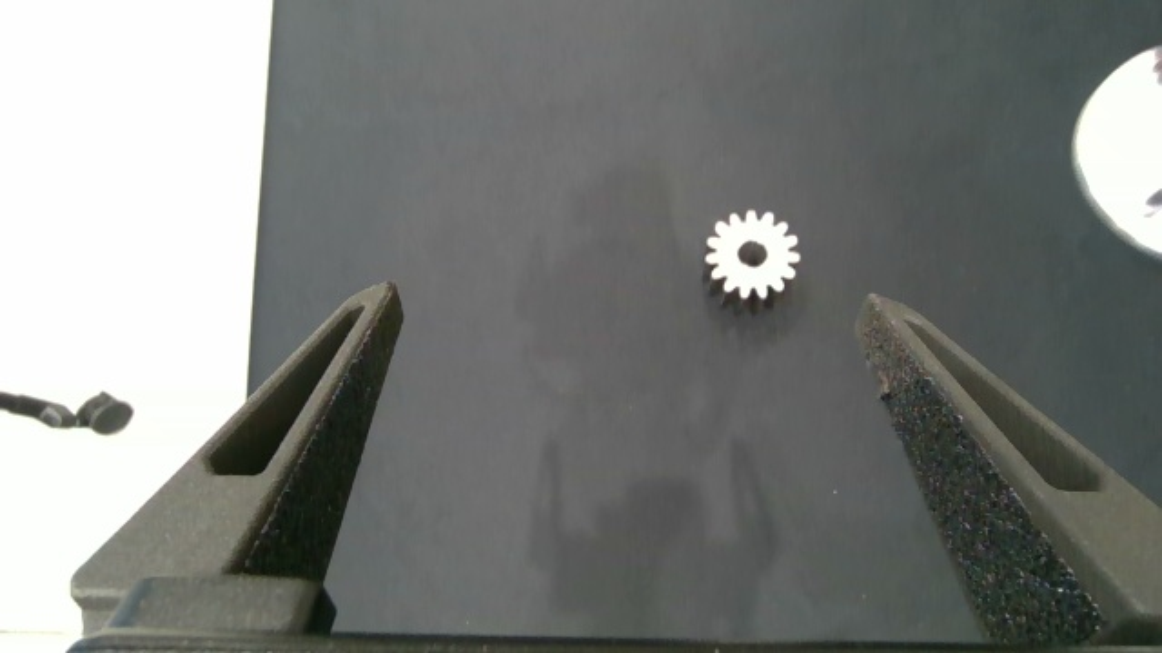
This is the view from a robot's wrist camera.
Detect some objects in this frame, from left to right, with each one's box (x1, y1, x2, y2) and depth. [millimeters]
white plastic gear: [704, 210, 801, 301]; 326 mm
white round disc: [1073, 49, 1162, 258]; 344 mm

